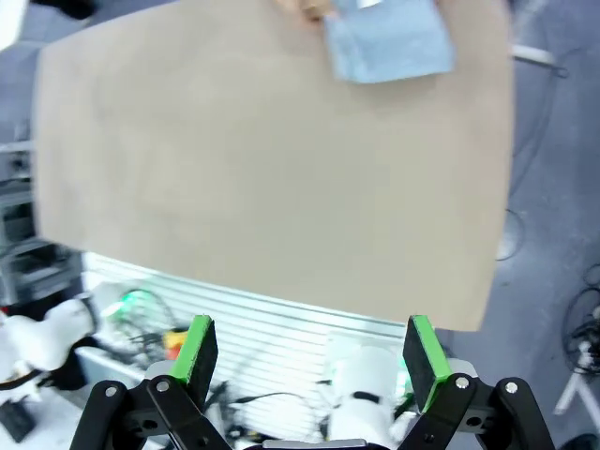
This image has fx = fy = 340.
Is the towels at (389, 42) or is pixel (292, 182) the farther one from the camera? Pixel (292, 182), I'd say.
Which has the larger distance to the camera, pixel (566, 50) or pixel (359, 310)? That's pixel (566, 50).
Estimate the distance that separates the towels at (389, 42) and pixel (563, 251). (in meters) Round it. About 1.30 m apart.
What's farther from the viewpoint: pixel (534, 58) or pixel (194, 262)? Pixel (534, 58) sits farther back.
